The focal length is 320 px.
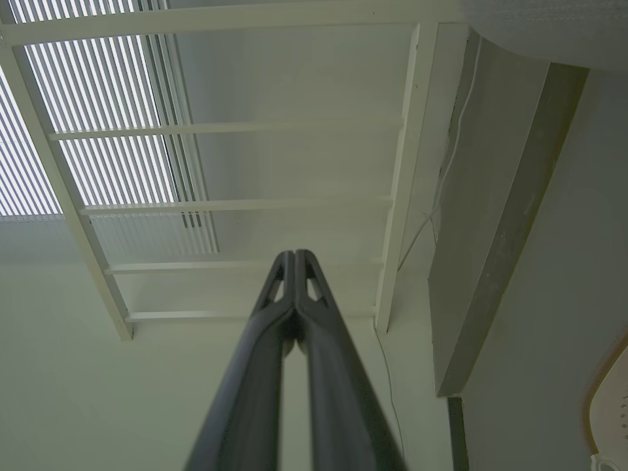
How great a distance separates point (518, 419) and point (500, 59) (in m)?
0.796

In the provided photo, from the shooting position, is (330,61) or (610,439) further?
(330,61)

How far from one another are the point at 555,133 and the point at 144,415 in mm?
1285

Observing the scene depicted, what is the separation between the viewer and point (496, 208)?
71.1 cm

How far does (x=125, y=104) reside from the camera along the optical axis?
74.5 cm

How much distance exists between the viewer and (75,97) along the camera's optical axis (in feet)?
2.352

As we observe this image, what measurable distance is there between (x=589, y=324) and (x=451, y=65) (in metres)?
0.663

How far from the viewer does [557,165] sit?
24.95 inches

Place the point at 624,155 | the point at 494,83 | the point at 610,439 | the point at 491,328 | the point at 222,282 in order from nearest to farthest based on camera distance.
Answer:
the point at 610,439, the point at 624,155, the point at 494,83, the point at 491,328, the point at 222,282

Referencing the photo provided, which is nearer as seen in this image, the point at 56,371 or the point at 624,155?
the point at 624,155

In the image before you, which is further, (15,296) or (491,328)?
(15,296)

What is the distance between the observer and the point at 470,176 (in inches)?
32.08

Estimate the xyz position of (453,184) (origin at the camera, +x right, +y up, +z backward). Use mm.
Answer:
(377, 139, -898)

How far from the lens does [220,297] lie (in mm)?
1055

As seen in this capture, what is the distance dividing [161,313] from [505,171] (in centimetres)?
103.9

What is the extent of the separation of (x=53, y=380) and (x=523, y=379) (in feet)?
4.534

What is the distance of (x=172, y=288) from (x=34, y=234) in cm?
60.0

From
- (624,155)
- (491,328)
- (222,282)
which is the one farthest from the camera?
(222,282)

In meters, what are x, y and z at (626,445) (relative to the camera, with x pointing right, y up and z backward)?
(0.378, -0.253, -0.394)

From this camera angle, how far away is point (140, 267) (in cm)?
93.1

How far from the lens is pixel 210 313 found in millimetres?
1019

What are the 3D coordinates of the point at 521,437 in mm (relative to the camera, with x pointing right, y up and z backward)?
(474, -463, -756)

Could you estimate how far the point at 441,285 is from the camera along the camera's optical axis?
99.1 cm
